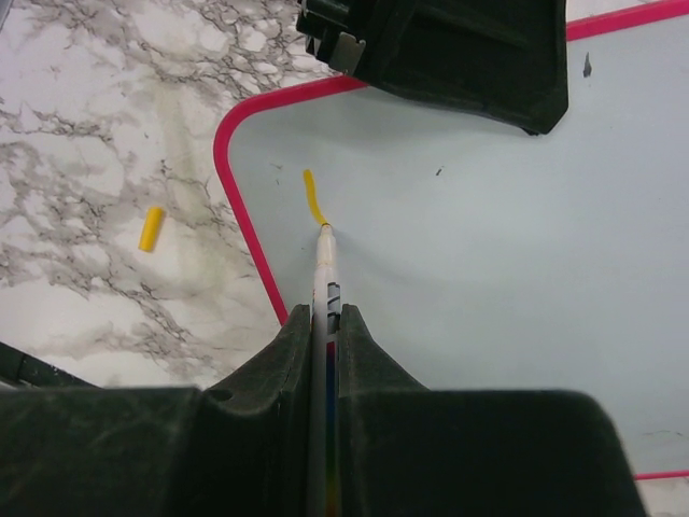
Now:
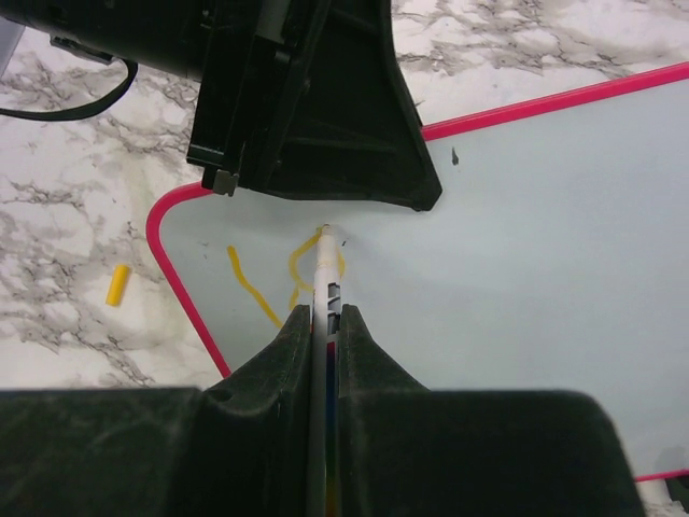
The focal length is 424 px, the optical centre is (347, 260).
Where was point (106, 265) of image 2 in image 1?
[137, 207]
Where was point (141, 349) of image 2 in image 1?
[176, 299]
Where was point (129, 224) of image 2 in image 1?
[163, 163]
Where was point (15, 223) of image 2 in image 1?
[39, 156]
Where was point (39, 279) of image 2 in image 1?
[66, 219]
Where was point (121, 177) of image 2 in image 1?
[153, 109]
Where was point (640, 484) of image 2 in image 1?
on the gripper
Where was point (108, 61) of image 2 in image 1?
out of view
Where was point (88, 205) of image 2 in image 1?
[118, 139]
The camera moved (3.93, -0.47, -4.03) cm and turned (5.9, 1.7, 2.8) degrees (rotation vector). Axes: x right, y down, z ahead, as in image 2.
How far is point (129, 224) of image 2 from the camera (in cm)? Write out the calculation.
In image 1: (163, 163)
Lens distortion: small
Without the rotation = (163, 163) rotated by (-5.9, -1.7, -2.8) degrees = (148, 216)
Parallax in x = 148 - 129 = 19 px
Pixels from centre = 148 - 347 = -199 px
Depth = (focal length × move right - pixels from centre × move ahead) / parallax = (424 × 3.93 - (-199) × (-4.03)) / 19 = (1666.32 - 801.97) / 19 = 864.35 / 19 = 45.5 cm
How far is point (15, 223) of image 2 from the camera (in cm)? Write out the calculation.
In image 1: (39, 156)
Lens distortion: small
Without the rotation = (39, 156) rotated by (-5.9, -1.7, -2.8) degrees = (21, 215)
Parallax in y = 215 - 223 = -8 px, too small to triangulate
Depth by eye ≈ 47.0 cm
